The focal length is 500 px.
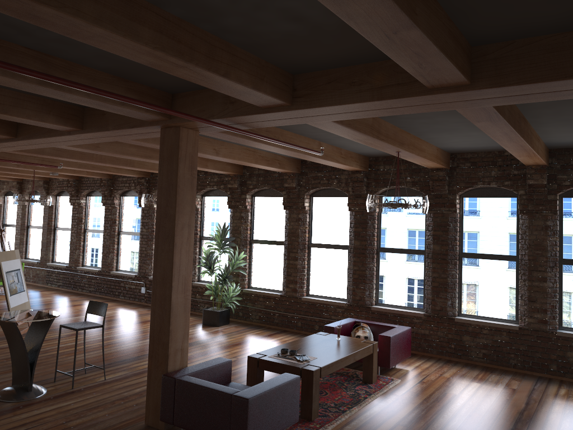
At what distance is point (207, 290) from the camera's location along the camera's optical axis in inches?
410

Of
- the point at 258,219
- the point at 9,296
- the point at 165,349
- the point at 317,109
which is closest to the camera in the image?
the point at 317,109

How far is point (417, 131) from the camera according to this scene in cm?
655

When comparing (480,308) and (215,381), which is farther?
(480,308)

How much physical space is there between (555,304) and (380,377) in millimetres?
2882

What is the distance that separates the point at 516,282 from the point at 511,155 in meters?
1.99

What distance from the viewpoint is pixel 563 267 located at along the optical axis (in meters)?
7.46

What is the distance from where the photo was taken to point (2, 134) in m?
6.50

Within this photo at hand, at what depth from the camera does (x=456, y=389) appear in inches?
259

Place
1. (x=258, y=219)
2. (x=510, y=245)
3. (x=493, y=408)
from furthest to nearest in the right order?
(x=258, y=219)
(x=510, y=245)
(x=493, y=408)

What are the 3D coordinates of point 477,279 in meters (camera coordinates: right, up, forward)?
(3.12, -1.43, 8.12)

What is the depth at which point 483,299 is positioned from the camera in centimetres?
804

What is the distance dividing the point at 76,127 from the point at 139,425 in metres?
3.35

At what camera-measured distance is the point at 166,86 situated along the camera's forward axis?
477 centimetres

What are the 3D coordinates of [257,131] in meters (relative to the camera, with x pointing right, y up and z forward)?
(-0.36, 0.77, 6.26)

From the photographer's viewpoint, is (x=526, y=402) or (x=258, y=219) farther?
(x=258, y=219)

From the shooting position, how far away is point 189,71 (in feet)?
11.1

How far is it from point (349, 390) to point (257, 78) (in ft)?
14.3

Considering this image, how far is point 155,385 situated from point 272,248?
18.0 feet

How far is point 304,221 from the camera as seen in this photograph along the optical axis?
9882mm

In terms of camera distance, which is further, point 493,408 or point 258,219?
point 258,219

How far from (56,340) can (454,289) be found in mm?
6715

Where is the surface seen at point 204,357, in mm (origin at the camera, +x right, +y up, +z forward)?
(-1270, -2561, 7680)
